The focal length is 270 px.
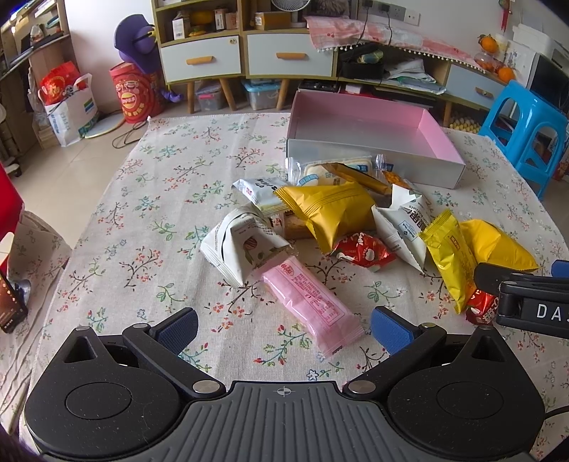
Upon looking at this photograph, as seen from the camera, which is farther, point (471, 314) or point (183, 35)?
point (183, 35)

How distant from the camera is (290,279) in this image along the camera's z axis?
0.218 meters

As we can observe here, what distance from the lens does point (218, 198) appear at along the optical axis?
0.319m

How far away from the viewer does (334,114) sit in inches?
17.25

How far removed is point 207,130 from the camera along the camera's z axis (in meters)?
0.428

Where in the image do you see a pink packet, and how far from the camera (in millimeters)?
[309,304], 204 millimeters

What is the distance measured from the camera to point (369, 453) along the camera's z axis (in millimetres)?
38

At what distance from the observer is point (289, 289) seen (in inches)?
8.36

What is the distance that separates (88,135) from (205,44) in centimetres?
89.6

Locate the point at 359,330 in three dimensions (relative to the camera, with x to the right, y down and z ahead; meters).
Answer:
(0.060, 0.068, 0.201)

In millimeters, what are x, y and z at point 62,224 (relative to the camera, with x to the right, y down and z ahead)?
(-878, -82, 772)

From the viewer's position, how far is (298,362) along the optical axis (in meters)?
0.199

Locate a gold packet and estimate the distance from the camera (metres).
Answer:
(331, 210), 0.226 metres

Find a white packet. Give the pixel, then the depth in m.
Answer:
[245, 245], 0.231 m

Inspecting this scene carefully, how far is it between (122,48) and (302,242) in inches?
50.57

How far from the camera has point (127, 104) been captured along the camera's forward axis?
3.557 feet

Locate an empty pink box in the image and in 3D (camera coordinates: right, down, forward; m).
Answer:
(370, 132), at (0.148, -0.198, 0.418)

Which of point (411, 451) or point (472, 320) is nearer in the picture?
point (411, 451)

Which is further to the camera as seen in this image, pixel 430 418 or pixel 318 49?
pixel 318 49

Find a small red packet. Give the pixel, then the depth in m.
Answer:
(363, 251), 0.225 m

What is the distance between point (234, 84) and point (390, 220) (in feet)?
3.869

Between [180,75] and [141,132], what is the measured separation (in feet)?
1.129
